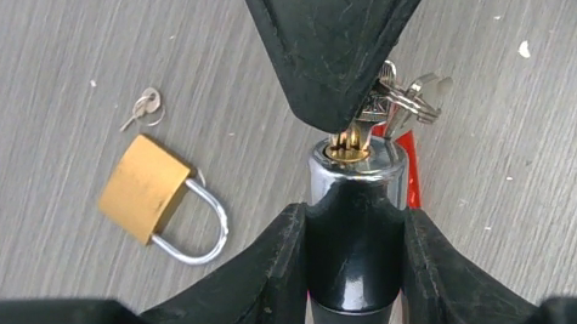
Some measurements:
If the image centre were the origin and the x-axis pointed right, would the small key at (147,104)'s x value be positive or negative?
negative

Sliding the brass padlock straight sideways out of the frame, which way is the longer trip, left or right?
right

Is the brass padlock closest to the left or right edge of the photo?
left

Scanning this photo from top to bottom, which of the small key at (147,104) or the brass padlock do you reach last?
the brass padlock

